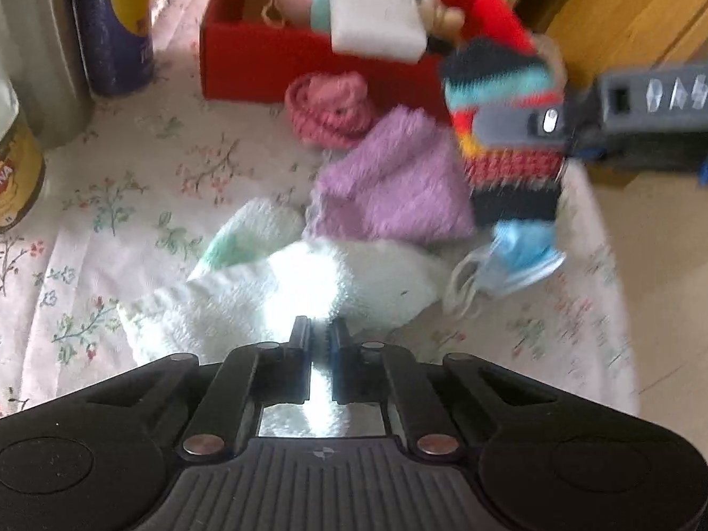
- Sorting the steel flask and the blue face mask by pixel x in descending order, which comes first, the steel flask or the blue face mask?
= the blue face mask
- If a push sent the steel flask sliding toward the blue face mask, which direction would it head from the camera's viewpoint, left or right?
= right
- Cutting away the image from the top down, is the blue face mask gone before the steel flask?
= no
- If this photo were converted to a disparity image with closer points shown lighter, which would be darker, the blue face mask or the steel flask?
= the blue face mask
